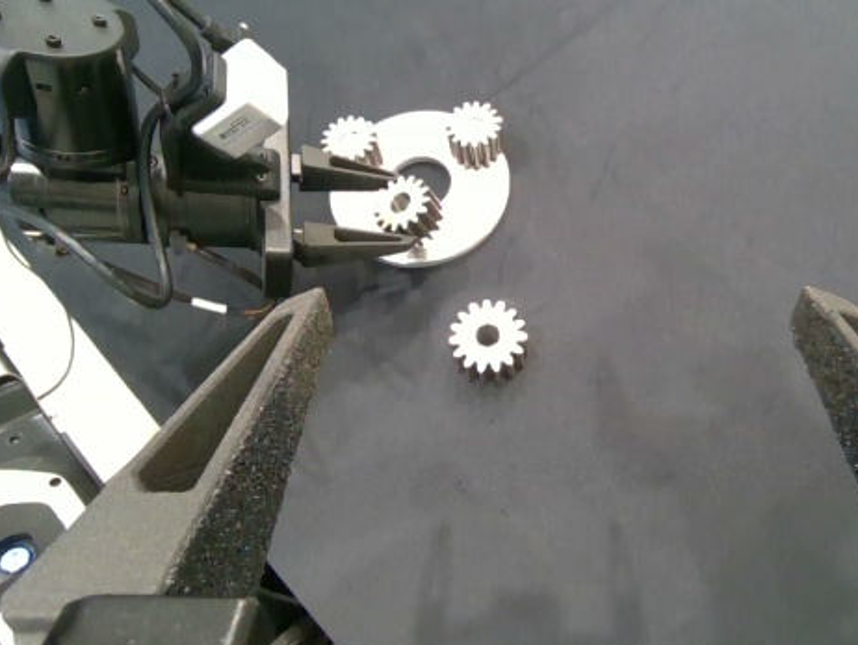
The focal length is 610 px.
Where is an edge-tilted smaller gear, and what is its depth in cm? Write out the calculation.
Pixel: (351, 136)
Endpoints: (326, 131), (378, 144)
Span in pixels = √((378 − 326)² + (144 − 131)²) = 54 px
True span ≈ 4.0 cm
Distance = focal length × true span ÷ span in pixels = 610 × 4.0 ÷ 54 = 45.2 cm
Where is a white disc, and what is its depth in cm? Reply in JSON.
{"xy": [413, 132], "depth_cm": 47.2}
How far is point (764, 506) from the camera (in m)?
0.373
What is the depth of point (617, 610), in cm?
35.7
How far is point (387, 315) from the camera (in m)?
0.431
